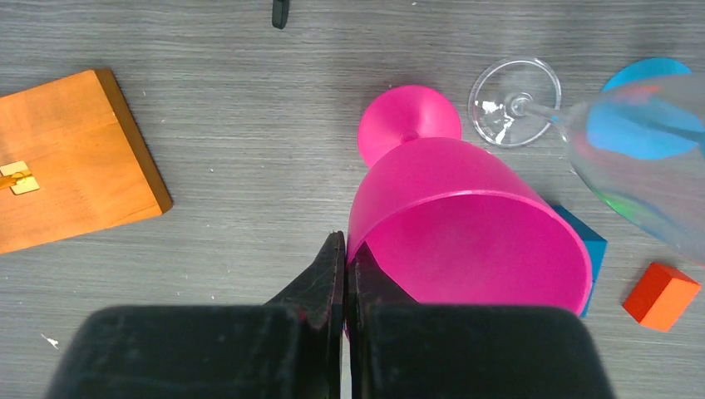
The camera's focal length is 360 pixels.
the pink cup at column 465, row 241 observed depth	16 centimeters
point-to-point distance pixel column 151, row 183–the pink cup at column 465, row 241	26 centimeters
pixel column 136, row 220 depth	30 centimeters
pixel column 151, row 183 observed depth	29 centimeters
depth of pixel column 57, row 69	28 centimeters
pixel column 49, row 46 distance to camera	28 centimeters
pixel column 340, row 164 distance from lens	30 centimeters
